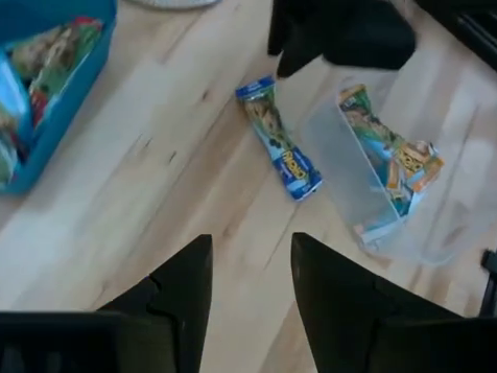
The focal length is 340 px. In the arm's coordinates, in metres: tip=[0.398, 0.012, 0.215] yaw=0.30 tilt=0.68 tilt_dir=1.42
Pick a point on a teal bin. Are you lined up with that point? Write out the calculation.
Teal bin: pixel (71, 99)
Going straight down, the gripper lands at: (156, 269)
Gap right in the picture ≈ -0.083 m
Gap up in the picture ≈ 0.134 m
Picture right, in the arm's axes = (cos(yaw), sin(yaw)) = (cos(0.30), sin(0.30)) = (0.955, 0.296)
Picture up, in the arm's axes = (-sin(yaw), cos(yaw)) = (-0.296, 0.955)
Move = gap right × picture right + gap up × picture up = -0.083 × (0.955, 0.296) + 0.134 × (-0.296, 0.955) = (-0.119, 0.103) m
Target = tip + move = (0.398, 0.012) + (-0.119, 0.103) = (0.279, 0.115) m
Length of the move = √((-0.119)² + 0.103²) = 0.157 m
Lined up (within 0.02 m)? 0.157 ≥ 0.02, so no
